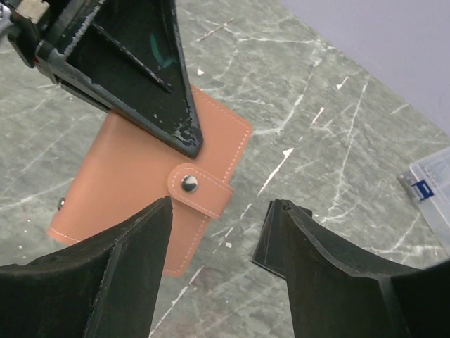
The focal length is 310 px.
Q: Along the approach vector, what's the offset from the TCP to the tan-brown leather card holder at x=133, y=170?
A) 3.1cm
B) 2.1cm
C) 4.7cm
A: B)
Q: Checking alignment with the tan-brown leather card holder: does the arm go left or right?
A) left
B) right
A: A)
